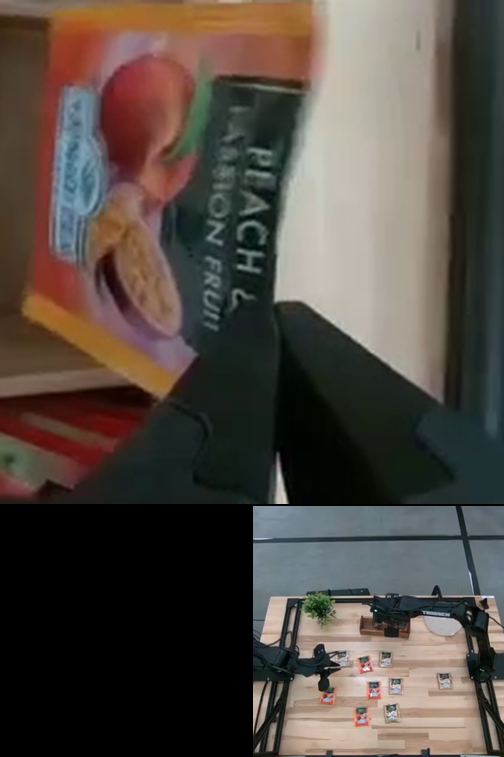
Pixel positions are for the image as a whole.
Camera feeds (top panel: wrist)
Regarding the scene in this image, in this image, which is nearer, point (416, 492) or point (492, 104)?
point (416, 492)

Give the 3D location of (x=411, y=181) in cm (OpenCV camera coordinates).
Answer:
(5.3, -2.4, 27.4)

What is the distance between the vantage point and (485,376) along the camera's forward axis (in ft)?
0.954

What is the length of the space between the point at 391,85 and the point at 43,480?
0.546 ft

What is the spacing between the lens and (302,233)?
255 millimetres

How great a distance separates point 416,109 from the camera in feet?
0.885

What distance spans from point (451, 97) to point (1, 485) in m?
0.193

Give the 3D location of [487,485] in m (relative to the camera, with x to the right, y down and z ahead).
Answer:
(0.017, 0.017, 0.063)

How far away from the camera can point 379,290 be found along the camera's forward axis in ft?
0.905

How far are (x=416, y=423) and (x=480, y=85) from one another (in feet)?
0.711

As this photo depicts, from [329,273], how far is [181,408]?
192 millimetres

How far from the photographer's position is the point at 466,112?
275 millimetres

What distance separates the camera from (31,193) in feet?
0.669

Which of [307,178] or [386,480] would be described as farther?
[307,178]

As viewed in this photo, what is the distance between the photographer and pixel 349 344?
0.303ft

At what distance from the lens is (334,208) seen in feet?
0.852

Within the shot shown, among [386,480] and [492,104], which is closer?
[386,480]

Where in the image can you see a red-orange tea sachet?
(174, 174)
